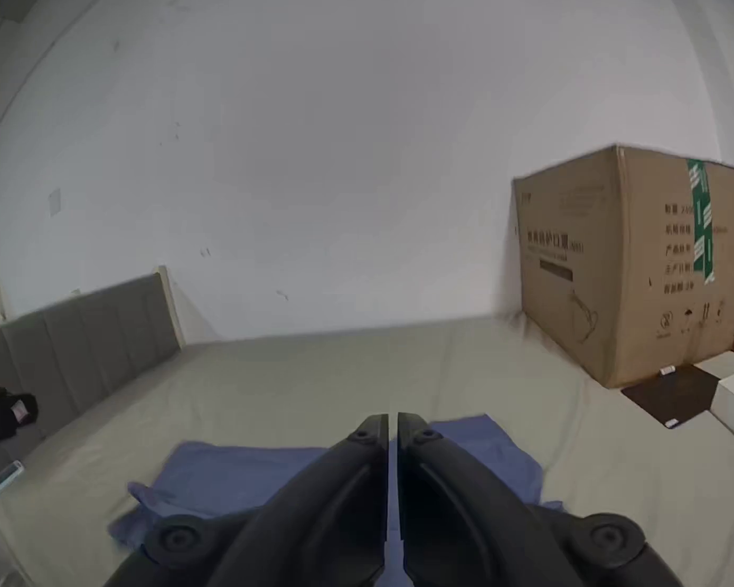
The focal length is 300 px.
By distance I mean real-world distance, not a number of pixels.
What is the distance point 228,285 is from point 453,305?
92.1cm

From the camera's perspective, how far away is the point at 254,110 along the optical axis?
3.317 ft

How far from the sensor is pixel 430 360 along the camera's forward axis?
78.9cm

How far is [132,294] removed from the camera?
0.987m

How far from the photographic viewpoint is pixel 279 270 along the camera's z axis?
1146 millimetres

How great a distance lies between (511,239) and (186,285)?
138.9 centimetres

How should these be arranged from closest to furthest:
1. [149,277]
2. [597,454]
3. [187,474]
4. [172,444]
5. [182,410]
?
[597,454] < [187,474] < [172,444] < [182,410] < [149,277]

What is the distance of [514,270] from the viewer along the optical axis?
1041 millimetres

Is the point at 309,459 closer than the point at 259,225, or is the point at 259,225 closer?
the point at 309,459

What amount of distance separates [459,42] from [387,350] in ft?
3.880

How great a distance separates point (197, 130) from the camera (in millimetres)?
1051

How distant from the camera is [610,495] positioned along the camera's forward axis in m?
0.251

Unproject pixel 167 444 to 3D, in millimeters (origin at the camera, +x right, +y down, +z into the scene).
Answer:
(-450, 331, 521)

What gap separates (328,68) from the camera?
0.944 metres

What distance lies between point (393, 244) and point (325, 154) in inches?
16.47

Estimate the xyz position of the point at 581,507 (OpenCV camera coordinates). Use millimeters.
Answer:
(275, 283, 256)

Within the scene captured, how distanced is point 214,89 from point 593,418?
166.0 cm

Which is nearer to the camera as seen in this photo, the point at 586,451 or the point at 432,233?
the point at 586,451

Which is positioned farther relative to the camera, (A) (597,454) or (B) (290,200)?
(B) (290,200)

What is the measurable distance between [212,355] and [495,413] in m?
1.022

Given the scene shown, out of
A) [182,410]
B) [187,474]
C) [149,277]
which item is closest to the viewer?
[187,474]

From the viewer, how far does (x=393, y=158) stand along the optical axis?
3.293ft

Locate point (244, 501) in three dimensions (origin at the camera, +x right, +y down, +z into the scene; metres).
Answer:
(-0.197, 0.322, 0.373)
